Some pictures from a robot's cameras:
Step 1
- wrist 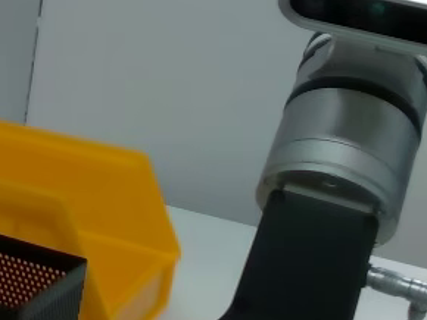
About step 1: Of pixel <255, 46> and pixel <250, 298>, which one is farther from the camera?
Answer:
I'd go with pixel <255, 46>.
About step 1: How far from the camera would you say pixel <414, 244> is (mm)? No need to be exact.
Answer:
The camera is 3017 millimeters from pixel <414, 244>.
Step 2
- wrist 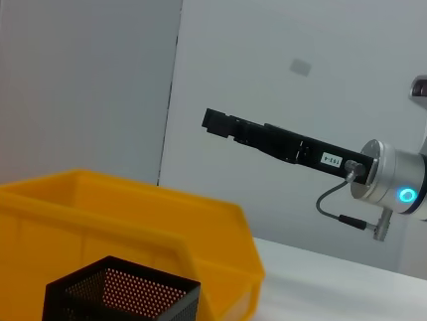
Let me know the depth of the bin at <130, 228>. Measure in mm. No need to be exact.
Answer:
It's roughly 469 millimeters from the lens.
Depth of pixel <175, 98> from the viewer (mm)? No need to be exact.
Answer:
Pixel <175, 98> sits about 971 millimeters away.
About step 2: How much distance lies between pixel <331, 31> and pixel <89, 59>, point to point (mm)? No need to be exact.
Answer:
Roughly 395 millimeters in a straight line.
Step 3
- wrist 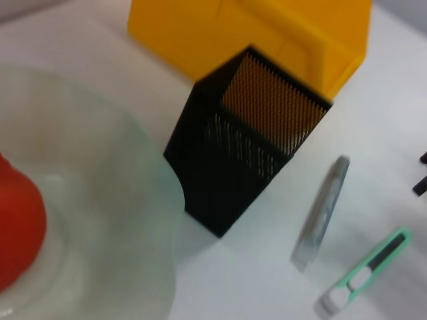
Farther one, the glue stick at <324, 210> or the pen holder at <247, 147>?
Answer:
It would be the glue stick.
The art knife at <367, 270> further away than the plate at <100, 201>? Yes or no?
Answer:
Yes.
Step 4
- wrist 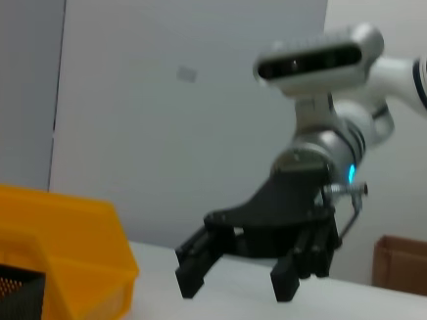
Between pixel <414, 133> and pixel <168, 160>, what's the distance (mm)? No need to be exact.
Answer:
Best guess: 2185 millimeters.
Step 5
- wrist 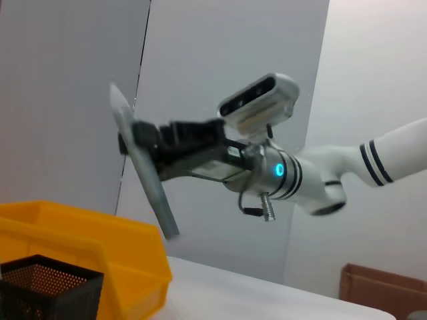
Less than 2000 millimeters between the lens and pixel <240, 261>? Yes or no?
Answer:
Yes.
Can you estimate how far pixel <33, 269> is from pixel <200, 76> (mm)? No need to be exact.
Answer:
Roughly 649 millimeters.
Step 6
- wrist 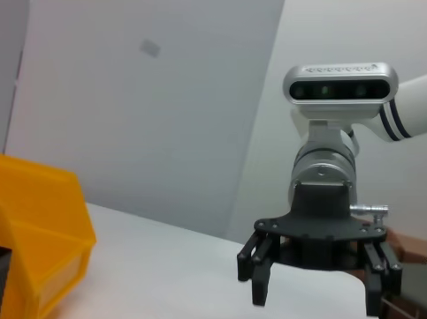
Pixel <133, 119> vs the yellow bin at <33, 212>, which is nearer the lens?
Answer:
I'd say the yellow bin at <33, 212>.
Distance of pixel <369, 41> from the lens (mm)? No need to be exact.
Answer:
Roughly 2778 millimeters.
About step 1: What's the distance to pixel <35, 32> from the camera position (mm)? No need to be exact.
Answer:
Looks like 955 millimeters.
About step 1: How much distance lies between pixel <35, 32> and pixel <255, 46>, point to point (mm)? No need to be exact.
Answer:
I get 236 millimeters.
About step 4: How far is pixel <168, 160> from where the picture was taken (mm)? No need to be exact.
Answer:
The depth is 951 millimeters.
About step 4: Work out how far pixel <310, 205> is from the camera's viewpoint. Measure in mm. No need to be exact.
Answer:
445 millimeters, roughly.
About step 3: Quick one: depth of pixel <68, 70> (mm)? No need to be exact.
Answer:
376 millimeters from the camera.
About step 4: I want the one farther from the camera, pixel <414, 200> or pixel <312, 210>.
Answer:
Pixel <414, 200> is farther.
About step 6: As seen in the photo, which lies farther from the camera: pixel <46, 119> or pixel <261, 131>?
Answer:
The more distant is pixel <261, 131>.
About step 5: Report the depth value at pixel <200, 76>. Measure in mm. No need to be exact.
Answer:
Approximately 933 millimeters.
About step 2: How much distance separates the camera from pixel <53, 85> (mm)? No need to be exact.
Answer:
I'd say 677 millimeters.
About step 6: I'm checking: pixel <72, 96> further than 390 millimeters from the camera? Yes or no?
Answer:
Yes.
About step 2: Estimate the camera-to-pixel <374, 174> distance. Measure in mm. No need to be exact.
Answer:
I'd say 531 millimeters.
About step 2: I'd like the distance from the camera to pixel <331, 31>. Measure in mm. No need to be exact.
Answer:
932 millimeters from the camera.
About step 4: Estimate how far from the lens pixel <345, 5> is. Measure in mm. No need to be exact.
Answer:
Pixel <345, 5> sits about 2741 millimeters away.
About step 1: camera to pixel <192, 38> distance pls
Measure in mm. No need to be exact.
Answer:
The camera is 963 millimeters from pixel <192, 38>.
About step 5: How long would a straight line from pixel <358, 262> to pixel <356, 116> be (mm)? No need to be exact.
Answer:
About 1007 millimeters, straight-line.
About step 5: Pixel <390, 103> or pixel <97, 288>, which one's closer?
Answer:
The closer one is pixel <97, 288>.
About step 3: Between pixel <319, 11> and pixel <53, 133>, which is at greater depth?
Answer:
Pixel <319, 11>, by depth.
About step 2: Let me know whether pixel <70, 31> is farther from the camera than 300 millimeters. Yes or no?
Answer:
Yes.
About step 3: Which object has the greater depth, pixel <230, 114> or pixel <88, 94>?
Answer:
My answer is pixel <88, 94>.
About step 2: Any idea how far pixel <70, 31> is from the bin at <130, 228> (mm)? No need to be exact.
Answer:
approx 311 millimeters
